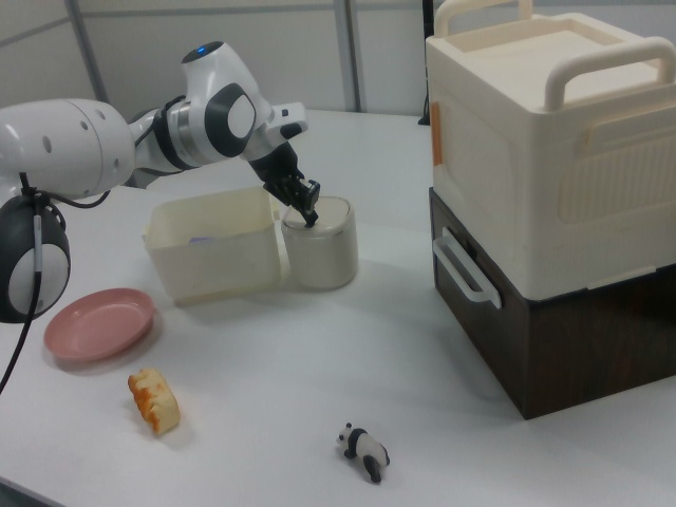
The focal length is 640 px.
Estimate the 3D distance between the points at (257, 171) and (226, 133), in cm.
16.6
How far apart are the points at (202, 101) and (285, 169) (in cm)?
20.2
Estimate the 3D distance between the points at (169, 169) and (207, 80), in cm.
14.3
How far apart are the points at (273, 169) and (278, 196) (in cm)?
10.8
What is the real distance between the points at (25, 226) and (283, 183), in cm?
55.3
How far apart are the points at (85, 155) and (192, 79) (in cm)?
29.1
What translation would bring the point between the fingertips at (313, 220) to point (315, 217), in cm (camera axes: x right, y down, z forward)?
0.4, -0.5, -1.5
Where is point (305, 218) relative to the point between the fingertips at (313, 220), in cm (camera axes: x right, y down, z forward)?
-1.3, -0.3, -1.5
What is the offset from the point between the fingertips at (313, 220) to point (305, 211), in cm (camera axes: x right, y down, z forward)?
-1.2, -1.4, -2.6
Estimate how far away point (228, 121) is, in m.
0.885
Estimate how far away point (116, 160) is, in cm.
69.9
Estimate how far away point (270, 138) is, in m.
0.996
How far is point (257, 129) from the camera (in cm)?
98.2
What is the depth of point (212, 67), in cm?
90.7
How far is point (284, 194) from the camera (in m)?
1.105
